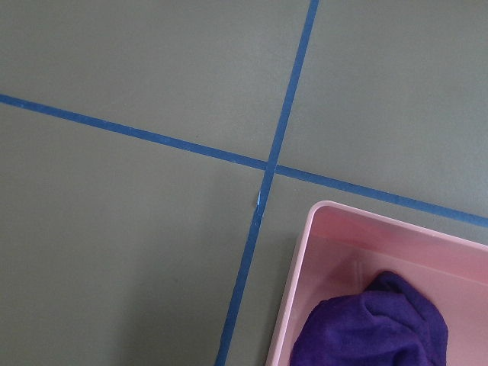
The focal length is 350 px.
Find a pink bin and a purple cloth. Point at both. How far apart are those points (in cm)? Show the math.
Pink bin: at (348, 244), depth ≈ 35.9 cm
Purple cloth: at (386, 325), depth ≈ 30.8 cm
Difference across the image ≈ 6.5 cm
Depth difference = 35.9 − 30.8 = 5.1 cm
Straight-line distance = √(difference across the image² + depth difference²) = √(6.5² + 5.1²) = 8.3 cm
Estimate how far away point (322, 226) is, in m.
0.326
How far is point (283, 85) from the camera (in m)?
0.411
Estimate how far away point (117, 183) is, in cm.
37.6
